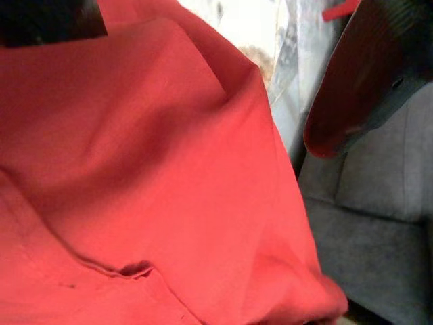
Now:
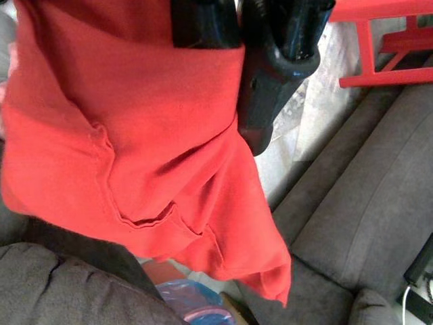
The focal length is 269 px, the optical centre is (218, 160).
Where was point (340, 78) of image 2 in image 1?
[323, 12]
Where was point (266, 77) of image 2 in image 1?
moved
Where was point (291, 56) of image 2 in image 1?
moved
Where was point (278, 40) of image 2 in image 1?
moved
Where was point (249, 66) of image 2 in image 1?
moved
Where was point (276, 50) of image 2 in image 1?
moved
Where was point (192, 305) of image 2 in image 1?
hidden
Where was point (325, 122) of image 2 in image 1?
[318, 63]
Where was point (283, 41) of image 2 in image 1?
moved
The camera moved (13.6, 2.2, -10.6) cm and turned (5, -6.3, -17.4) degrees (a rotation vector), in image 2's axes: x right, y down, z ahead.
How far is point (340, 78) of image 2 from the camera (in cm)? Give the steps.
In image 1: (323, 12)
Lens distortion: small
Without the rotation = (323, 12) rotated by (-5, 6.3, 17.4) degrees = (391, 76)
Disparity in x = 391 − 340 = 51 px
Pixels from centre = 391 − 218 = 173 px
Depth = (focal length × move right − pixels from centre × move ahead) / disparity = (269 × 13.6 − 173 × (-10.6)) / 51 = (3658.4 − (-1833.8)) / 51 = 5492.2 / 51 = 107.7 cm
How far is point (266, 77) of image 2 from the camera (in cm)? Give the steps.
In image 1: it moved, so can't triangulate
Estimated depth ≈ 6.0 cm
